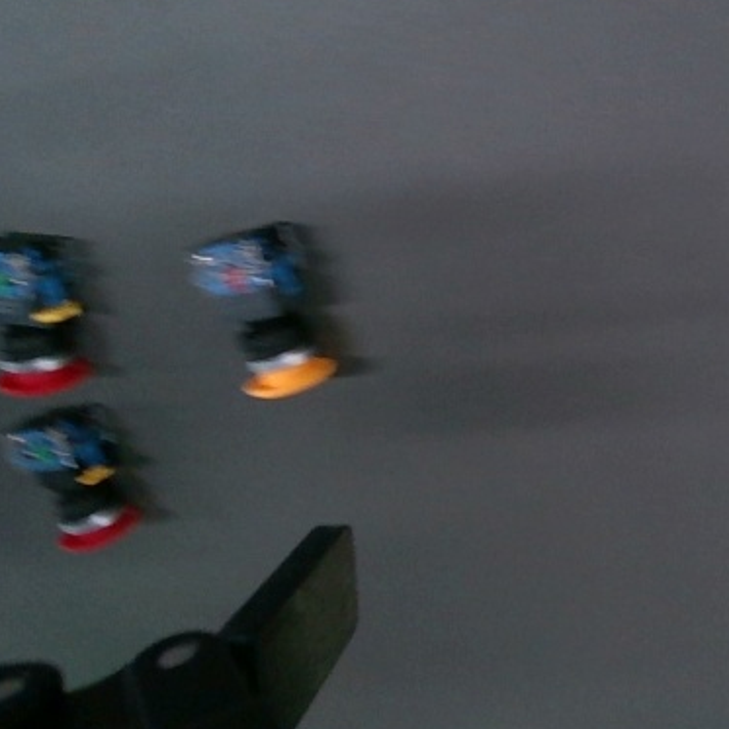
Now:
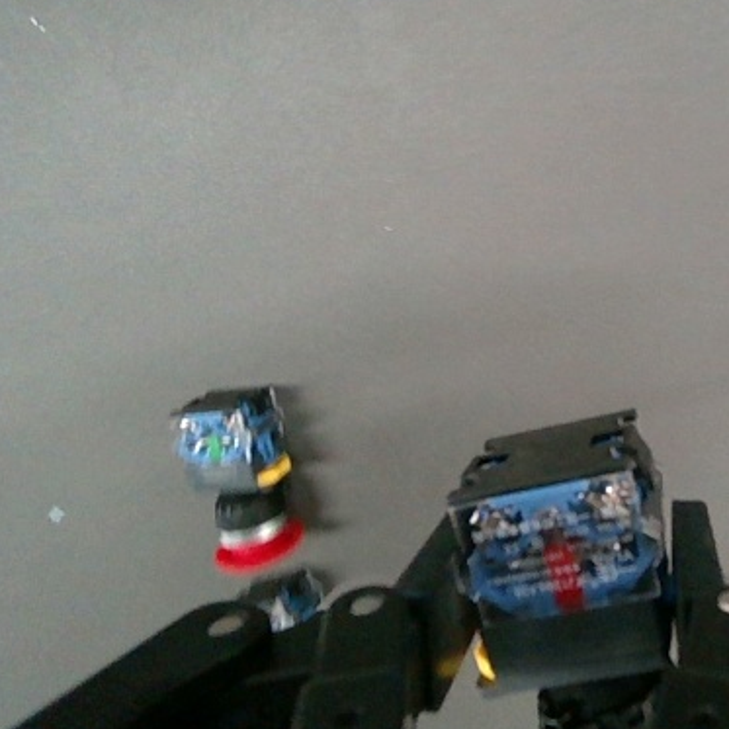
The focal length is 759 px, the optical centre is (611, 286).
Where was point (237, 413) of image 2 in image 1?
[22, 256]
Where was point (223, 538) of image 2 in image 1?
[6, 363]
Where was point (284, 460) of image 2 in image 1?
[72, 304]
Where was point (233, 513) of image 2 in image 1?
[17, 343]
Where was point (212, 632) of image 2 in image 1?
on the gripper
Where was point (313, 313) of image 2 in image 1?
[105, 175]
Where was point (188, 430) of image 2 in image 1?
out of view
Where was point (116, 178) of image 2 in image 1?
out of view
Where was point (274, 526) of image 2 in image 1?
[57, 361]
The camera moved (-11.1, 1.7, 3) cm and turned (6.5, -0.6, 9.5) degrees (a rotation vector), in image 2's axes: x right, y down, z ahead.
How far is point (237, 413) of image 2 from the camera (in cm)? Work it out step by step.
Match in image 1: (22, 256)
Lens distortion: too large to triangulate
Depth by eye ≈ 33.0 cm
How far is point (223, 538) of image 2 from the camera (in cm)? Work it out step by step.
Match in image 1: (6, 363)
Lens distortion: too large to triangulate
Depth by eye ≈ 34.6 cm
